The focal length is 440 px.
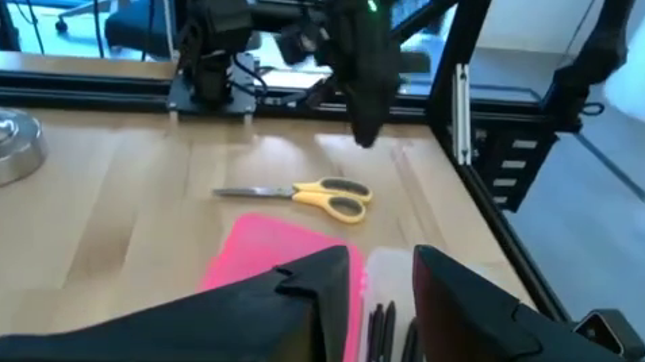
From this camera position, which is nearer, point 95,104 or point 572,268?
point 95,104

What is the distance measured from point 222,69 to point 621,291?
1736 millimetres

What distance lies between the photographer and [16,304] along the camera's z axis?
14.93 inches

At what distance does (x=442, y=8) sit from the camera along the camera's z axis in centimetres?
62.0

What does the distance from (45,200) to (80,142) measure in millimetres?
116

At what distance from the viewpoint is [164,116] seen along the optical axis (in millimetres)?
647

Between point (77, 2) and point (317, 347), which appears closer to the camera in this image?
point (317, 347)

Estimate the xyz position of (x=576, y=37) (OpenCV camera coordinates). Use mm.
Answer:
(2036, -1153, 3479)

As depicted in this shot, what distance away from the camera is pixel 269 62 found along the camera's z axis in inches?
32.20

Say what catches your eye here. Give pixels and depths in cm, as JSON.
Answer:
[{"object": "scissors", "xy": [304, 196], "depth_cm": 53.7}]

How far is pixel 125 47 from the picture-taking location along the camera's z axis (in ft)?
5.787

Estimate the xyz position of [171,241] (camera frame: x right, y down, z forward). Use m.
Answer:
(-0.160, 0.064, 0.463)

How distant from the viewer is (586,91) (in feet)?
2.422

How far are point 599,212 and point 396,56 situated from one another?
6.908ft

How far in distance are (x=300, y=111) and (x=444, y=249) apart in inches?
12.33

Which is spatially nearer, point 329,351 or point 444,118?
point 329,351

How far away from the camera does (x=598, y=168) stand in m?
2.361

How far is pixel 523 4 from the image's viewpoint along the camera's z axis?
3.280 meters
